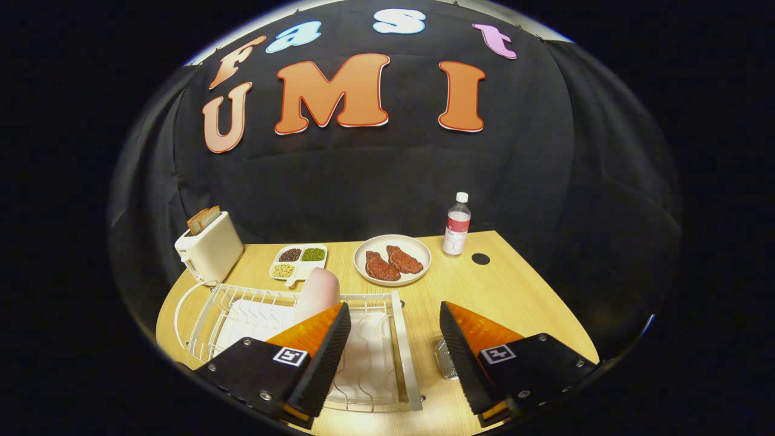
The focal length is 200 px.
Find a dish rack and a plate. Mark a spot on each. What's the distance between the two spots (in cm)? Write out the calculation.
Dish rack: pixel (243, 310), depth ~ 30.0 cm
Plate: pixel (413, 247), depth ~ 53.8 cm
Offset across the image ~ 40.7 cm
Depth offset = 53.8 - 30.0 = 23.8 cm
Straight-line distance = sqrt(offset across the image**2 + depth offset**2) = sqrt(40.7**2 + 23.8**2) = 47.1 cm
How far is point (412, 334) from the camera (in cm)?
29.7
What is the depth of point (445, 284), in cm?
42.0
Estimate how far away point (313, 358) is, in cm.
7.0
